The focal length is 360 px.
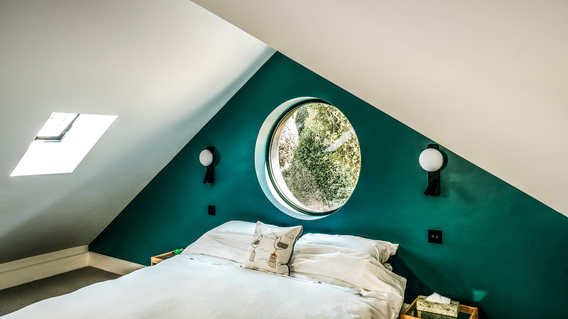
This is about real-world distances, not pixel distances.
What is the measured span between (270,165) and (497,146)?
8.04 ft

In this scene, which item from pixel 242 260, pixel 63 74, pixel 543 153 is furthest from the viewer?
pixel 242 260

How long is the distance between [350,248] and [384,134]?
916mm

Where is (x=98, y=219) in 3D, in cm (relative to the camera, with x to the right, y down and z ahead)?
(-220, 71, 428)

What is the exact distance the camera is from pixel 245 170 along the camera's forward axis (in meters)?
3.53

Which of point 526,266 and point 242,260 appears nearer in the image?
point 526,266

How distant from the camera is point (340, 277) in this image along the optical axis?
7.80 feet

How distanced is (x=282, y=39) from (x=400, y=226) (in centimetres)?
187

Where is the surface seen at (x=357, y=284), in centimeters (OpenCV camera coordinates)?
(47, 81, 231)

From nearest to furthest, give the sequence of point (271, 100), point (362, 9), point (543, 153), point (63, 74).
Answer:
point (362, 9) < point (543, 153) < point (63, 74) < point (271, 100)

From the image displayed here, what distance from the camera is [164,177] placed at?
4121 mm

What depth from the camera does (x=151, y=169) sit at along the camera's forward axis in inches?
158

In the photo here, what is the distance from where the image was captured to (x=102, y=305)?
6.61ft

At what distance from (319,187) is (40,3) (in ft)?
7.92

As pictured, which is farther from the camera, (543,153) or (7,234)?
(7,234)

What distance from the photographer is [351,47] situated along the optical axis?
1.21 m

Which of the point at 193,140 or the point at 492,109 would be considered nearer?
the point at 492,109

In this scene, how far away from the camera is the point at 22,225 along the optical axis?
3.46 m

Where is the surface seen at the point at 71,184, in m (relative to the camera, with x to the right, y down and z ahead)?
(-2.02, 0.24, 3.40)

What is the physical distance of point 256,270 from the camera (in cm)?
262

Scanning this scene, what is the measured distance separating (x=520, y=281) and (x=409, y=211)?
0.81m

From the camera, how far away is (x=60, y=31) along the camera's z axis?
2.02m

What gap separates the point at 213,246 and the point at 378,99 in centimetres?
205
